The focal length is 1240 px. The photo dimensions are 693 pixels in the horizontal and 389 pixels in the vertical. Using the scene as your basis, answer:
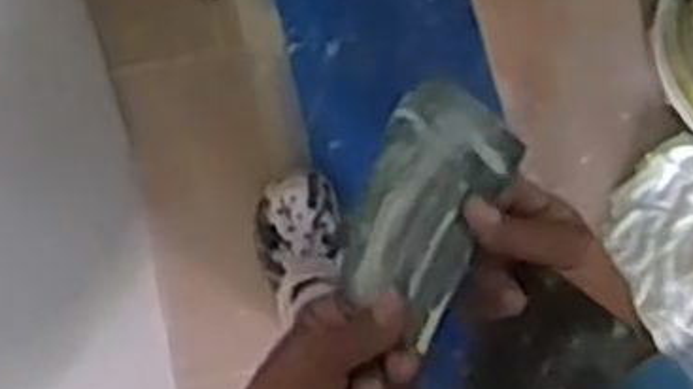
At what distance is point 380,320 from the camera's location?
2.095ft

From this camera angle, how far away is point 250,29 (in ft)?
5.319

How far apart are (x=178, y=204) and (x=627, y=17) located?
0.835 meters

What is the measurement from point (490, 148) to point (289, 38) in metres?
0.993

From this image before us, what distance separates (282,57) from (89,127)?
311 mm

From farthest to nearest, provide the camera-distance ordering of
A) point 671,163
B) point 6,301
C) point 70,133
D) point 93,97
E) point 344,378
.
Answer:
point 93,97 → point 70,133 → point 6,301 → point 671,163 → point 344,378

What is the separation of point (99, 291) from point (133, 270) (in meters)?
0.296

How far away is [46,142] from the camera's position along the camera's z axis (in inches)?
49.61

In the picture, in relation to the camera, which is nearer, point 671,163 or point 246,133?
point 671,163

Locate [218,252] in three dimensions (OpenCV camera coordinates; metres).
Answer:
(-0.167, 0.075, 1.605)

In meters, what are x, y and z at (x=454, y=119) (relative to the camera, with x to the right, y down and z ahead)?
(0.057, -0.039, 0.661)

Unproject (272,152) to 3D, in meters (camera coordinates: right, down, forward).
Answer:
(-0.096, -0.055, 1.623)

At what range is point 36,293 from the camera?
3.760ft

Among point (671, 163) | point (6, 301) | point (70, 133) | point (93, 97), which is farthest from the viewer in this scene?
point (93, 97)

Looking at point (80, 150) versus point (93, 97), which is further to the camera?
point (93, 97)

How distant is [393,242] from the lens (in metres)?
0.649

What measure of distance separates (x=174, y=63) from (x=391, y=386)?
3.338ft

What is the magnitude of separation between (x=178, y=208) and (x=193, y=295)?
11.7cm

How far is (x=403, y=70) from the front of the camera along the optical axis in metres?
1.618

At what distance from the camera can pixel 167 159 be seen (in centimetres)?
159.5

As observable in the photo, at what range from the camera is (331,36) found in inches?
63.98

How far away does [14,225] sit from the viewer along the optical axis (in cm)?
113.4

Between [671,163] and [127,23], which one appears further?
[127,23]
